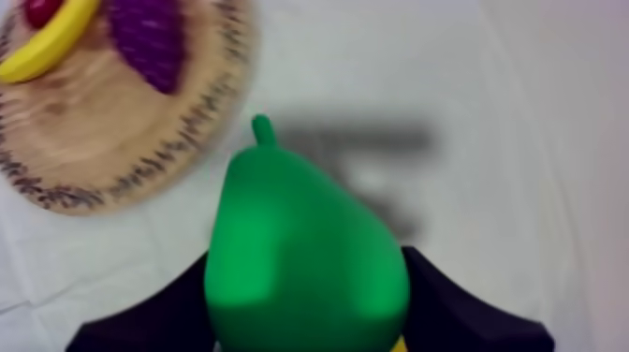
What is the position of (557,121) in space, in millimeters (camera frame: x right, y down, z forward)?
(257, -62, 340)

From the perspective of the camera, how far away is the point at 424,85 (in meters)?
0.322

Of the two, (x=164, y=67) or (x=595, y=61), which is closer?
(x=164, y=67)

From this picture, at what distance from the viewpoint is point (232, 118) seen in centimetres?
29.7

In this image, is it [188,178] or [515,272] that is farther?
[515,272]

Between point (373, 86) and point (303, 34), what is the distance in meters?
0.078

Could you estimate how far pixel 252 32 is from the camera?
292 millimetres

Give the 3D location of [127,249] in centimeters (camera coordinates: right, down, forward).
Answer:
(-17.3, 6.3, 28.1)

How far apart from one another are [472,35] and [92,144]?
1.242ft

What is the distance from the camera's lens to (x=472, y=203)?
0.326 metres

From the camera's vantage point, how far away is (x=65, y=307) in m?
0.268

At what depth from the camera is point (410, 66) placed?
32.0 cm

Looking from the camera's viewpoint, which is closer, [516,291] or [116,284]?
[116,284]

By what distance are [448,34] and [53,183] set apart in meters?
0.401

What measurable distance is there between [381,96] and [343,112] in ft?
0.126

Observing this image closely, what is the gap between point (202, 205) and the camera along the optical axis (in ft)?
0.959

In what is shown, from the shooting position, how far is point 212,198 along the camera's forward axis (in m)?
0.294

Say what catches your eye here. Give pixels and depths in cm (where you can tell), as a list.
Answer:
- wooden board (103, 123): 27.6 cm
- pear (304, 253)
